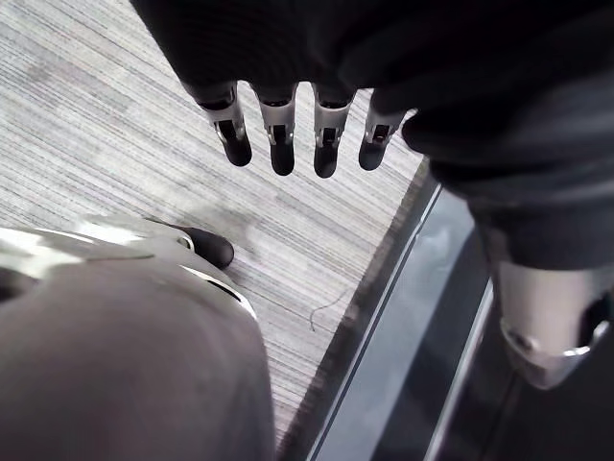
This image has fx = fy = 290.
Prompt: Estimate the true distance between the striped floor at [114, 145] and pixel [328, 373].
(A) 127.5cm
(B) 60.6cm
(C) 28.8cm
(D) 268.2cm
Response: B

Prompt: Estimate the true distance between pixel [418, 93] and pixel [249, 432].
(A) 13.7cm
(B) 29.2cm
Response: A

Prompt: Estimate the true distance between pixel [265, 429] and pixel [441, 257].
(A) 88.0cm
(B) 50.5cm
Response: B

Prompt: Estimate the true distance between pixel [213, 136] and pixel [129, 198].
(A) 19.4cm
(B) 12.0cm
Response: A

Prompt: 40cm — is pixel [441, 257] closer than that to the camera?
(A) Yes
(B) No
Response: B

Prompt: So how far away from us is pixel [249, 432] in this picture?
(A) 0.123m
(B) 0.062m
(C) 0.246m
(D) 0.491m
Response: A

